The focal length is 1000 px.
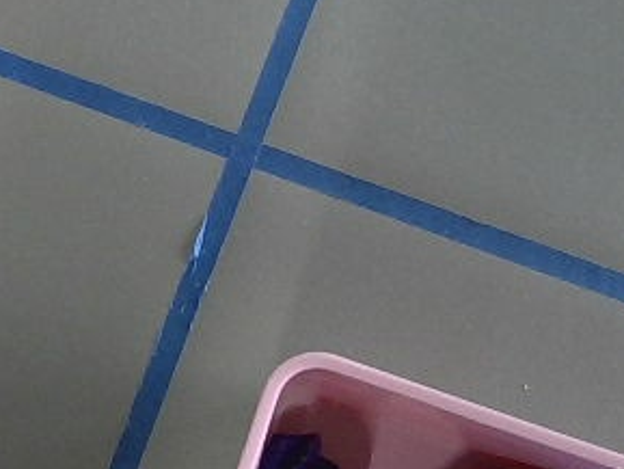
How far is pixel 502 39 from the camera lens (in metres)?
0.394

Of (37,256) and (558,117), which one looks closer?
(37,256)

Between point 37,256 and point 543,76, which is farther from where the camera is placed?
point 543,76

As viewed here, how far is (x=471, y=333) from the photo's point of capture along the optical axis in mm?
376

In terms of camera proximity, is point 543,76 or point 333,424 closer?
point 333,424

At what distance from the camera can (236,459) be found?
1.189 ft

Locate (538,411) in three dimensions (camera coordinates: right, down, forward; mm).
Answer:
(83, 65, 375)

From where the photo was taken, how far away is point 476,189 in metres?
0.384

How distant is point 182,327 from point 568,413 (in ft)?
0.478

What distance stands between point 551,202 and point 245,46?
0.131 meters

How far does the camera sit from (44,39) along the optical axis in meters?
0.379

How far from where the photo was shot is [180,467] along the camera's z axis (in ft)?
1.183

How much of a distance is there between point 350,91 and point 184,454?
150 mm

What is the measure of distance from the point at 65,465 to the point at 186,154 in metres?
0.123

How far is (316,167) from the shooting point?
38.0 cm

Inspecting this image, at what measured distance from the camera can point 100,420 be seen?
0.360 meters

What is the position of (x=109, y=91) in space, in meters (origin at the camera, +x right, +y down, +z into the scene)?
(-0.078, -0.055, 0.377)

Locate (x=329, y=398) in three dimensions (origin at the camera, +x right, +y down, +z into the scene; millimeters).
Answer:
(6, 59, 359)

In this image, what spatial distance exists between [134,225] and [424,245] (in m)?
0.109

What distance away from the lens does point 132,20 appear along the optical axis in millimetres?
383

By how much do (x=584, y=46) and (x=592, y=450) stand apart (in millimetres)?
165
